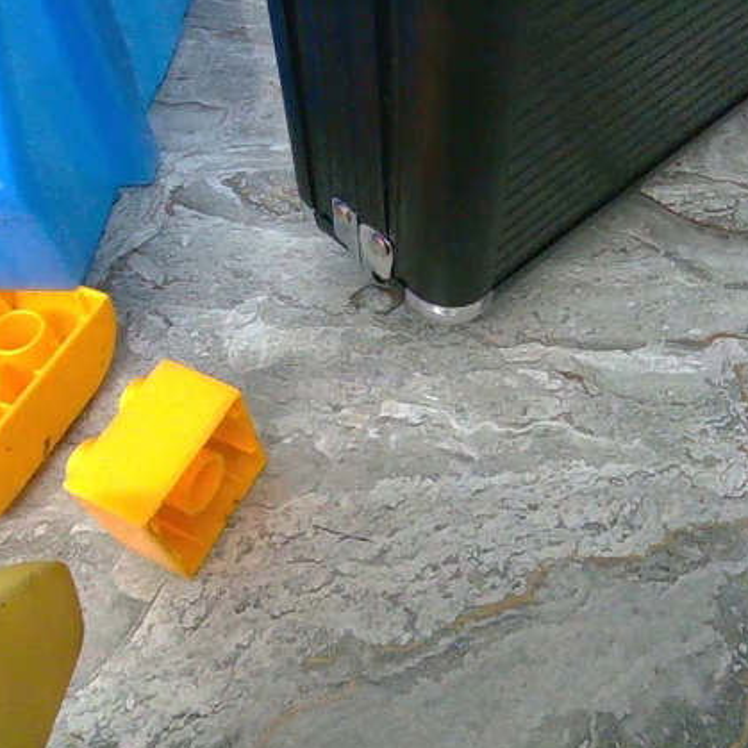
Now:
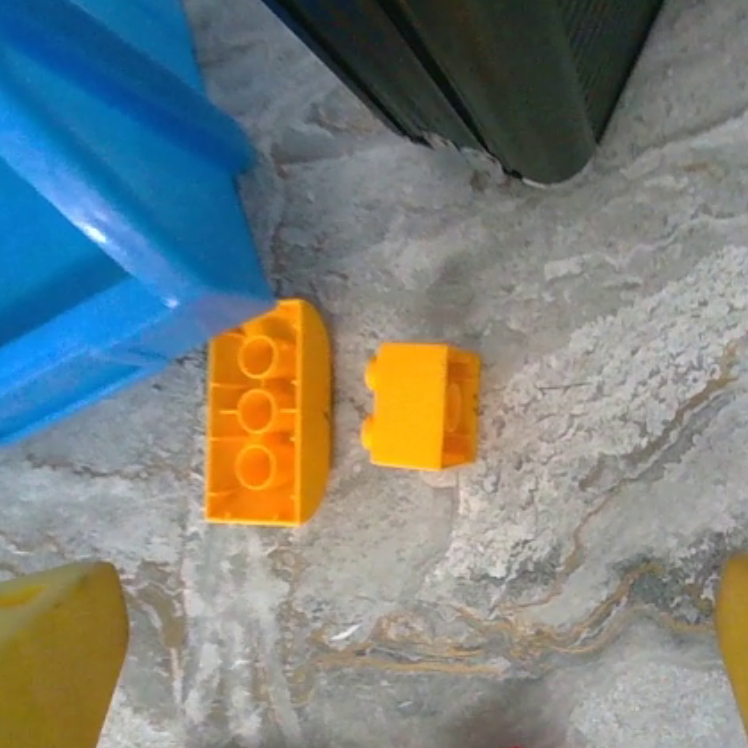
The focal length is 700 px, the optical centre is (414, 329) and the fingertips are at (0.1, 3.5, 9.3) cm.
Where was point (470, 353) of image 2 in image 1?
[259, 445]
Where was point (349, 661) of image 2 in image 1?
out of view
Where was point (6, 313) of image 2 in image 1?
out of view
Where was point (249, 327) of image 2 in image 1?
[28, 298]
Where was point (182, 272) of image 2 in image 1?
[0, 156]
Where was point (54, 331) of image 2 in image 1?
out of view
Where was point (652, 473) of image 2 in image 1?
[398, 683]
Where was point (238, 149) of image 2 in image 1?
[139, 157]
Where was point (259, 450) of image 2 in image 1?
out of view
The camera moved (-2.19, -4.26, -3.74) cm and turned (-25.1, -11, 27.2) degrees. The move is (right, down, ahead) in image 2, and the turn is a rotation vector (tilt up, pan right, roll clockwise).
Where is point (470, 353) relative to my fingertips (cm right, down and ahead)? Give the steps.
Same point in image 1: (259, 445)
Lens distortion: small
Without the rotation = (259, 445) rotated by (25.1, 11, -27.2) degrees = (389, 171)
Disparity in y = 171 - 353 = -182 px
Pixels from centre = 171 - 329 = -158 px
Depth = (focal length × move down - pixels from centre × move ahead) / disparity = (700 × (-4.26) - (-158) × (-3.74)) / (-182) = (-2982 - 590.92) / (-182) = -3572.92 / (-182) = 19.6 cm
Right of the camera = (x - centre x) × depth / focal length = (470 - 414) × 19.6 / 700 = 1.6 cm
Down from the camera = (y - centre y) × depth / focal length = (353 - 329) × 19.6 / 700 = 0.7 cm
Offset = (right, down, depth) - fingertips = (1.6, 0.7, 19.6) - (0.1, 3.5, 9.3) = (1.5, -2.8, 10.3) cm
If I closed now, would that point be between the fingertips? no
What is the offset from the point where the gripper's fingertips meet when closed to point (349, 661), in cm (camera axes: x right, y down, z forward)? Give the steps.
Same point in image 1: out of view, so can't triangulate
Estimated depth ≈ 20.7 cm
Right of the camera = (x - centre x) × depth / focal length = (349 - 414) × 20.7 / 700 = -1.9 cm
Down from the camera = (y - centre y) × depth / focal length = (661 - 329) × 20.7 / 700 = 9.8 cm
Offset = (right, down, depth) - fingertips = (-1.9, 9.8, 20.7) - (0.1, 3.5, 9.3) = (-2.0, 6.3, 11.4) cm
If I closed now, would that point be between the fingertips? no
